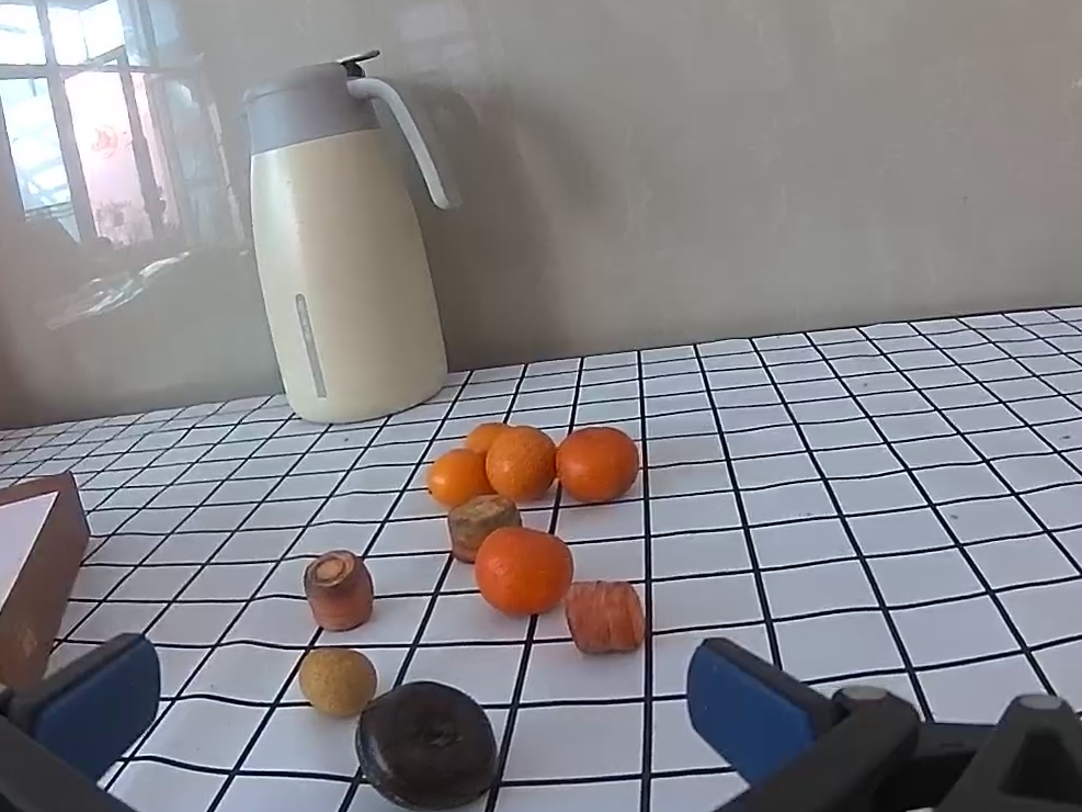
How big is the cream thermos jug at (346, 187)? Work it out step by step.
Physical size ≈ 26.7 cm
Endpoints: (323, 64), (388, 413)
Size in the image = √((388 - 323)² + (413 - 64)²) = 355 px
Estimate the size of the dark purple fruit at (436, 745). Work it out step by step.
Physical size ≈ 4.2 cm
Endpoints: (356, 745), (496, 745)
Size in the image = 496 - 356 = 140 px
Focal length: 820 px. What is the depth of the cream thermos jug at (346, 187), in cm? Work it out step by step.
Depth = focal length × physical size / size in the image = 820 × 26.7 / 355 = 61.7 cm
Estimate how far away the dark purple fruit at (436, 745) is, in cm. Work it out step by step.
Depth = focal length × physical size / size in the image = 820 × 4.2 / 140 = 24.6 cm
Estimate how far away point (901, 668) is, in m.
0.240
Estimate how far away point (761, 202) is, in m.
0.617
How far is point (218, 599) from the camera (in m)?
0.395
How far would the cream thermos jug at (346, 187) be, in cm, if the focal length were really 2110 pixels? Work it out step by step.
Depth = focal length × physical size / size in the image = 2110 × 26.7 / 355 = 158.7 cm
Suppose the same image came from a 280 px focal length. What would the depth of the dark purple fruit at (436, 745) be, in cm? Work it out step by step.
Depth = focal length × physical size / size in the image = 280 × 4.2 / 140 = 8.4 cm
